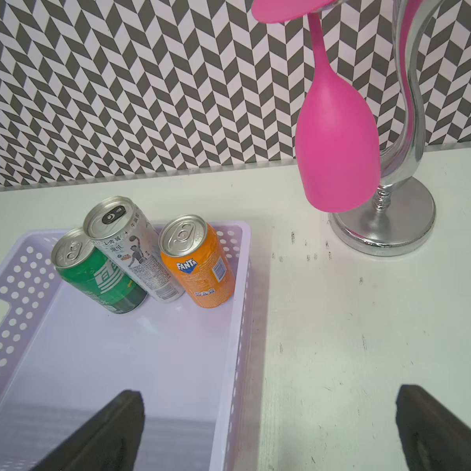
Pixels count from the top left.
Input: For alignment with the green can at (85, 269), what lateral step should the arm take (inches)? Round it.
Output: Estimate: 7 in left.
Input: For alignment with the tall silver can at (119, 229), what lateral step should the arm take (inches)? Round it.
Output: Estimate: 5 in left.
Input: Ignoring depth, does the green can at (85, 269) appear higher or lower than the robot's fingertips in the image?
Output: The green can at (85, 269) is higher in the image.
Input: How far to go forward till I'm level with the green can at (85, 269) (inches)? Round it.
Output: I'd say 7 in.
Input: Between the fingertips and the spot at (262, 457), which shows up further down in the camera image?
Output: In the camera image, the spot at (262, 457) appears further down.
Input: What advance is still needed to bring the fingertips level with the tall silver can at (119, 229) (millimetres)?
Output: Still 179 mm.
